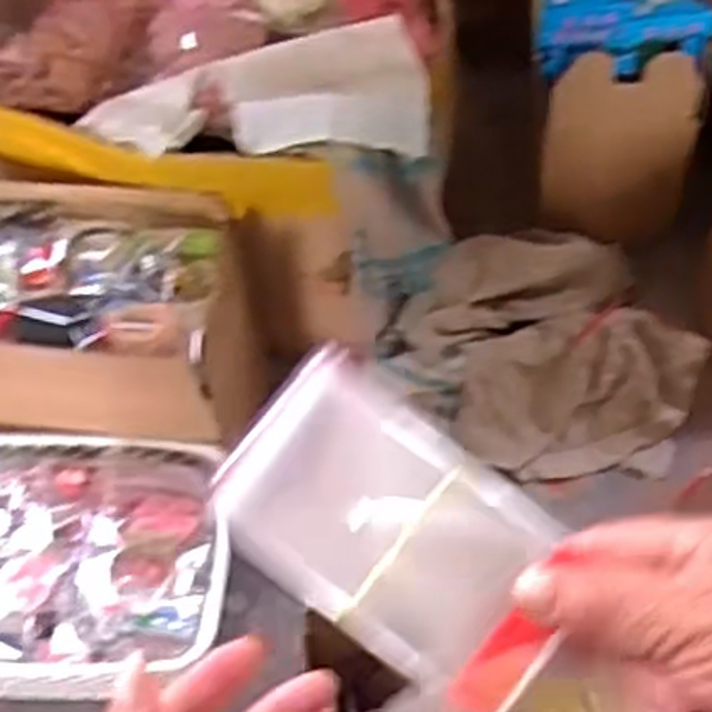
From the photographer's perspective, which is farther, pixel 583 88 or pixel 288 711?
pixel 583 88

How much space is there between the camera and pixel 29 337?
0.78 meters

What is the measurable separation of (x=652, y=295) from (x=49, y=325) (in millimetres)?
595

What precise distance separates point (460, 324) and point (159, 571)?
0.34 metres

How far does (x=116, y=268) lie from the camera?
81.2 centimetres

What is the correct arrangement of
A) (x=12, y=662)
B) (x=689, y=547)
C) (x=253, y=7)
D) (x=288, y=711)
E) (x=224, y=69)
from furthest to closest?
(x=253, y=7), (x=224, y=69), (x=12, y=662), (x=288, y=711), (x=689, y=547)

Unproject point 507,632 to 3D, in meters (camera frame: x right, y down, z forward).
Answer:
(0.047, 0.086, 0.330)

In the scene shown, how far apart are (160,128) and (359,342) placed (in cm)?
26.0

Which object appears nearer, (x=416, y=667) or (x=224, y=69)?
(x=416, y=667)

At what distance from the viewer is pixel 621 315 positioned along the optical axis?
92.5cm

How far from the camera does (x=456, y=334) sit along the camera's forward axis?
950 millimetres

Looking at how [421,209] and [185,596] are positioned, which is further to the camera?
[421,209]

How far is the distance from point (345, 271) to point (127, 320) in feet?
0.66

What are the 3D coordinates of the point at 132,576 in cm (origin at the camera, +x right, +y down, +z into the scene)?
(-16.5, 16.2, 78.6)

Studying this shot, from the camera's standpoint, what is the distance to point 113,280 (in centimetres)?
81.0

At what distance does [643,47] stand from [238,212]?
37.1cm

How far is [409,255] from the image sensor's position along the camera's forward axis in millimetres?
885

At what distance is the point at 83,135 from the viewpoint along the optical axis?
2.654ft

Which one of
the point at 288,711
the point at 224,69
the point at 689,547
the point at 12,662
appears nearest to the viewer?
the point at 689,547

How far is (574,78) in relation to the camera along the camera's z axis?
0.94m

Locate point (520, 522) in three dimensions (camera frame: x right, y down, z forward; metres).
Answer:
(0.052, 0.053, 0.339)

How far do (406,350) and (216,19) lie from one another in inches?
12.28

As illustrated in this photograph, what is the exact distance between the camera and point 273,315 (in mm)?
945
